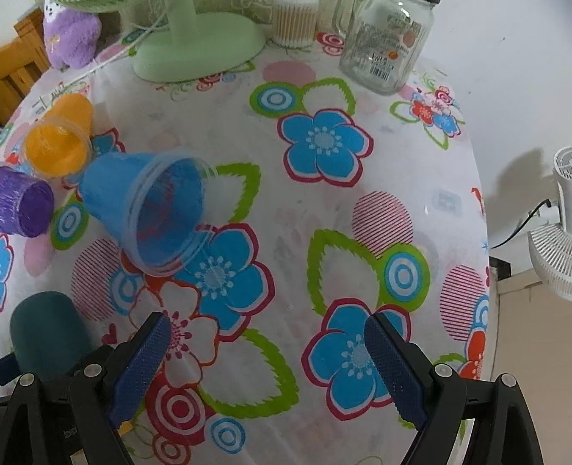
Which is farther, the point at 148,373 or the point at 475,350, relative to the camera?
the point at 475,350

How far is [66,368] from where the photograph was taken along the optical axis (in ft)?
0.33

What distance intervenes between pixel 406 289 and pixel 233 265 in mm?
130

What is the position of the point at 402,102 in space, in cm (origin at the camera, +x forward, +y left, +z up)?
(25.6, -13.7, 15.1)

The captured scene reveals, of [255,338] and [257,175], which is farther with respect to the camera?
[257,175]

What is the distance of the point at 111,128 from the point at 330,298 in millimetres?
270

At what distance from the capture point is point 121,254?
6.77 inches

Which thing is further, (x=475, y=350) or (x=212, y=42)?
(x=212, y=42)

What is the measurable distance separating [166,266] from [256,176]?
0.319 ft

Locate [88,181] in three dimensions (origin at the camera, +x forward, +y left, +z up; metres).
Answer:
(0.137, 0.132, 0.037)

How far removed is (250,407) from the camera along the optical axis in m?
0.14

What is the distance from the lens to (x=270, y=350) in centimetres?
15.9

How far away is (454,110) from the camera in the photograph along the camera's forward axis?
26.8 centimetres

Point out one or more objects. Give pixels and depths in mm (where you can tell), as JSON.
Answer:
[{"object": "green desk fan", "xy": [192, 43], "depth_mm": 243}, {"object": "purple plush toy", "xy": [70, 35]}, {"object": "flowered tablecloth", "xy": [353, 251], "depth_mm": 187}, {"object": "glass jar", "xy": [392, 39]}]

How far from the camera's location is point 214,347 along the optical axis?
0.512 feet

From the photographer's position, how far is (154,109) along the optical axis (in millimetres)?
227

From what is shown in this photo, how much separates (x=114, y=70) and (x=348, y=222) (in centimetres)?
37.1

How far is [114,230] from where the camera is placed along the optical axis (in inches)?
4.94
